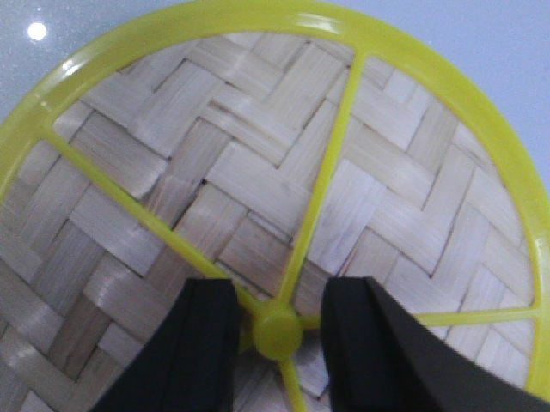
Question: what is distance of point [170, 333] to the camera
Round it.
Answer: Close to 9 centimeters.

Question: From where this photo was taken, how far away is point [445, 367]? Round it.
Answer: The camera is 7 centimeters from point [445, 367].

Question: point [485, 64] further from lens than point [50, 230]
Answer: Yes

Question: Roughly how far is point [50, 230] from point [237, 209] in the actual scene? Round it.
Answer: Around 6 centimeters, point to point.

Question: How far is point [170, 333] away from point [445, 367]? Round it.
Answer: Approximately 5 centimeters.

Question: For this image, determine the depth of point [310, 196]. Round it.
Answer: Depth: 13 centimeters.

